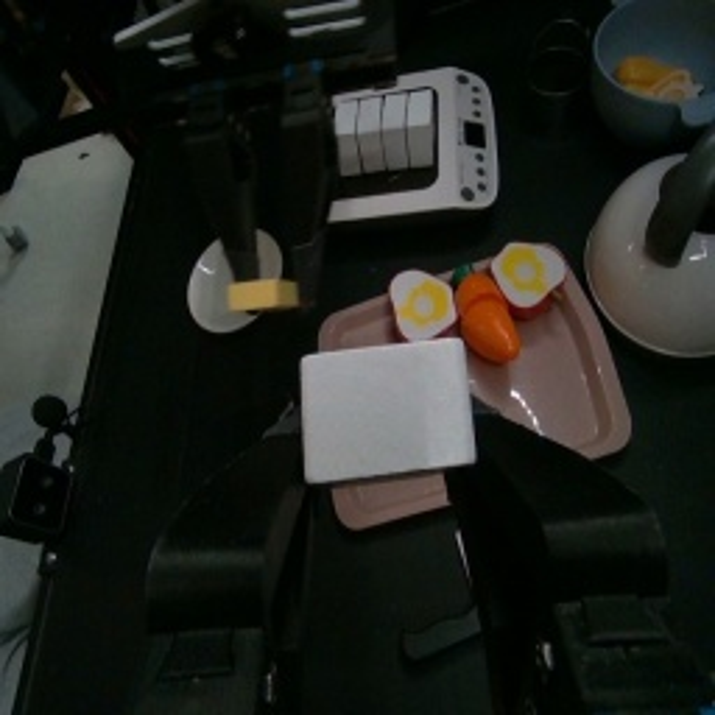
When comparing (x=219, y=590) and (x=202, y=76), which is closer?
(x=219, y=590)

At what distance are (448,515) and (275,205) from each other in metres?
0.346

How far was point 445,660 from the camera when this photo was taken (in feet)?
1.010

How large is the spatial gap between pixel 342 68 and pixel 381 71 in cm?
1.7

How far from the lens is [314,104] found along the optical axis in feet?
0.587

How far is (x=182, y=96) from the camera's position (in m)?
0.190

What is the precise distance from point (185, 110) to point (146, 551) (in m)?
0.319

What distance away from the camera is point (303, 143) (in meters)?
0.179

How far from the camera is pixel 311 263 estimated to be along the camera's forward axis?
18.5 centimetres

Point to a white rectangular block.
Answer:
(389, 428)

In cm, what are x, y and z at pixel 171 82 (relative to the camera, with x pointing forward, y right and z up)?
(19.2, -8.2, 9.1)

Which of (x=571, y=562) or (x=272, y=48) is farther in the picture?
(x=272, y=48)

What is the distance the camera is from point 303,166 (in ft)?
0.594

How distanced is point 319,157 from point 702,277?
1.006ft

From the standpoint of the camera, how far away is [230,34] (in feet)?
0.604

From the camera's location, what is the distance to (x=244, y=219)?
19.2cm

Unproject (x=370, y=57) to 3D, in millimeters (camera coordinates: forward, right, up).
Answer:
(186, 6, 96)
